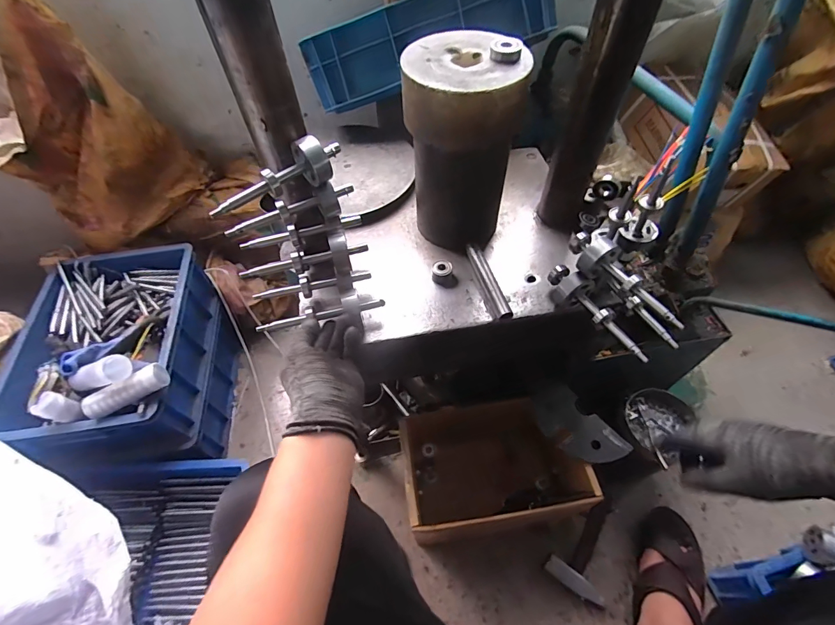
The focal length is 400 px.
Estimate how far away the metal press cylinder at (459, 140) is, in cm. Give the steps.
Edges: (460, 29), (460, 251)
Actual size ≈ 30.1 cm
Size in pixels = 251 - 29 = 222 px
Distance = focal length * actual size / size in pixels = 400 * 30.1 / 222 = 54.2 cm
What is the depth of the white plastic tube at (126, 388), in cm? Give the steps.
Edges: (83, 414), (167, 371)
Actual size ≈ 15.4 cm
Size in pixels = sqrt((167 - 83)^2 + (414 - 371)^2) = 94 px
Distance = focal length * actual size / size in pixels = 400 * 15.4 / 94 = 65.5 cm
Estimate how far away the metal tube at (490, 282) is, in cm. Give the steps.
Edges: (467, 245), (505, 319)
Actual size ≈ 12.0 cm
Size in pixels = sqrt((505 - 467)^2 + (319 - 245)^2) = 83 px
Distance = focal length * actual size / size in pixels = 400 * 12.0 / 83 = 57.8 cm
